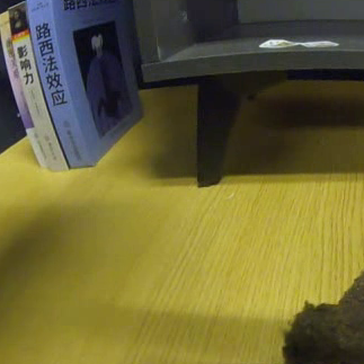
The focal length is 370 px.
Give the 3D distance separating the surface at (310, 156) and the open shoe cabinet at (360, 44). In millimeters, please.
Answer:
I'd say 141 mm.
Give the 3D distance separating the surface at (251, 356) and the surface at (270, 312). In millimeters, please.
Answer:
I'd say 33 mm.
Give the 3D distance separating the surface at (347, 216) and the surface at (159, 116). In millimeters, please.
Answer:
I'd say 366 mm.
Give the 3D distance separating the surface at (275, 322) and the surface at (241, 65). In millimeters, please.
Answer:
I'd say 189 mm.
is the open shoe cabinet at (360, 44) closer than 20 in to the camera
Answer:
Yes
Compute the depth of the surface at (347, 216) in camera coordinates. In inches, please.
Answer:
Roughly 9.6 in.
